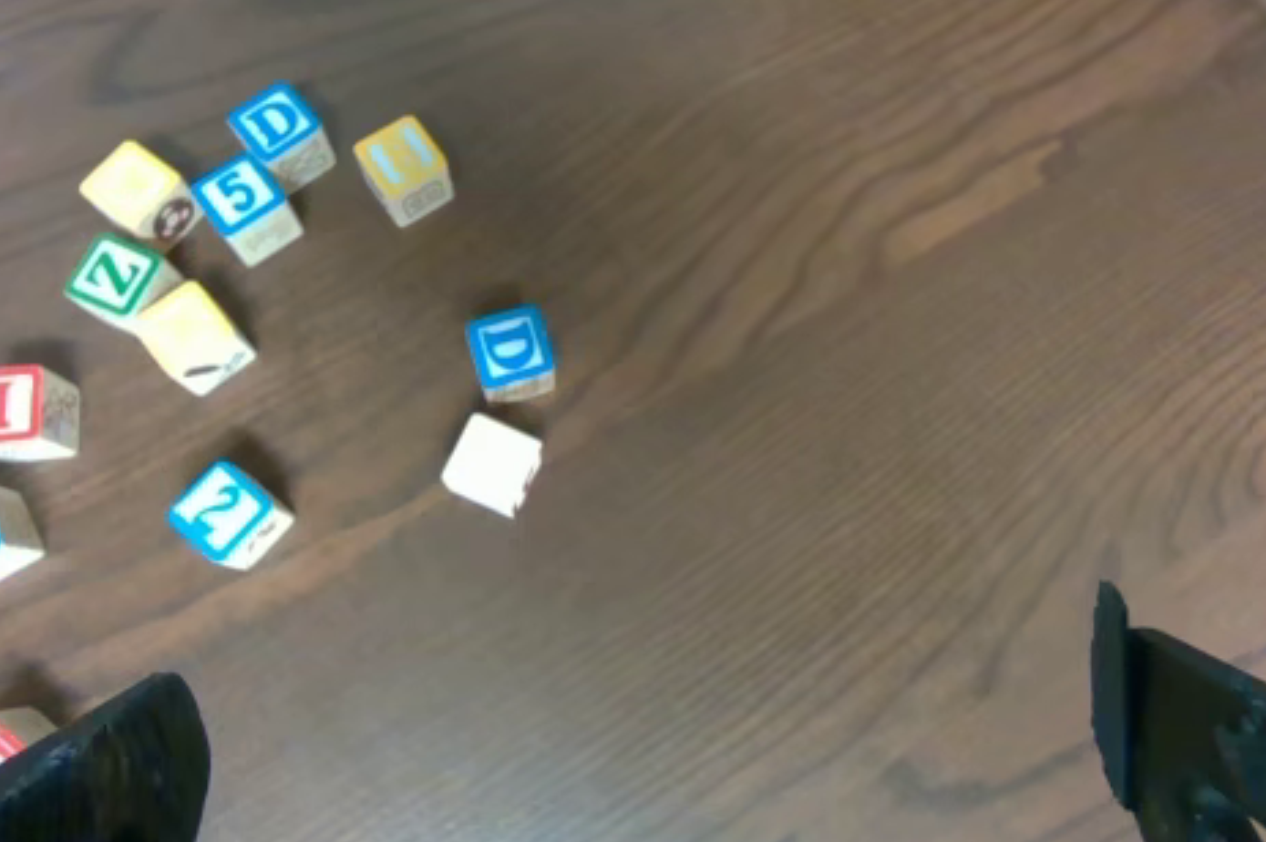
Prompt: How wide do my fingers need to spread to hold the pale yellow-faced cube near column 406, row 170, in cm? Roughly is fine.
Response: roughly 3 centimeters

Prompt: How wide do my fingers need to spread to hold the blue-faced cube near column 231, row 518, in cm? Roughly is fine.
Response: roughly 4 centimeters

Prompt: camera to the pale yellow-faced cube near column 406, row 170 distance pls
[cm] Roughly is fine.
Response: roughly 39 centimeters

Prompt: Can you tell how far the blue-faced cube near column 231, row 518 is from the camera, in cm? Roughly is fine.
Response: roughly 34 centimeters

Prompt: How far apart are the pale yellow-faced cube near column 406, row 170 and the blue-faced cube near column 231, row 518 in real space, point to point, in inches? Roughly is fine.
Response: roughly 6 inches

